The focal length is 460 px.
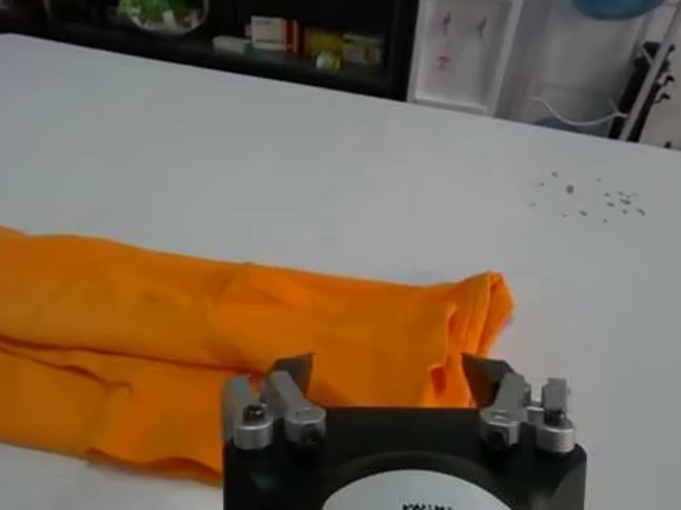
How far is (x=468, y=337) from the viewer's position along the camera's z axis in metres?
0.297

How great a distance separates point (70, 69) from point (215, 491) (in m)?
0.644

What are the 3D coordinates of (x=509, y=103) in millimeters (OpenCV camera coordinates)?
(679, -608, 1779)

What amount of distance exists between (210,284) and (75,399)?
0.355 ft

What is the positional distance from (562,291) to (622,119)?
4.649 feet

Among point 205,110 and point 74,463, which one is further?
point 205,110

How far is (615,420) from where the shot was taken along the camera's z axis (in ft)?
0.854

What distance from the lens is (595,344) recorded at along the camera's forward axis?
30.4 centimetres

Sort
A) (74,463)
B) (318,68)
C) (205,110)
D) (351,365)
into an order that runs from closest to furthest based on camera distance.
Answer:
(74,463) → (351,365) → (205,110) → (318,68)

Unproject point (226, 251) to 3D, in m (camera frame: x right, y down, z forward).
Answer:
(-0.090, -0.003, 0.367)

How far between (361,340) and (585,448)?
14.6 cm

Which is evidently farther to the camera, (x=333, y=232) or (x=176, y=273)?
(x=333, y=232)

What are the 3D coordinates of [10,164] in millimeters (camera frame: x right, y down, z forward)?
(-319, -88, 456)

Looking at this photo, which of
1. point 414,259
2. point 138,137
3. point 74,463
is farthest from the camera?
point 138,137

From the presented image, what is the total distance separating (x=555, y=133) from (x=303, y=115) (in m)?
0.320

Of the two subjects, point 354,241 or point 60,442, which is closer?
point 60,442

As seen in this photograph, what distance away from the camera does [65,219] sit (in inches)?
15.38

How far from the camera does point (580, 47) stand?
1.618m

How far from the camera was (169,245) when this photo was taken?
1.210 feet

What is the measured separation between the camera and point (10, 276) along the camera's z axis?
0.332m

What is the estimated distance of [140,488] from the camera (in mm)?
229

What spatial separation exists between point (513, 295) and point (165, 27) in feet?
5.960

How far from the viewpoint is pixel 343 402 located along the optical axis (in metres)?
0.268
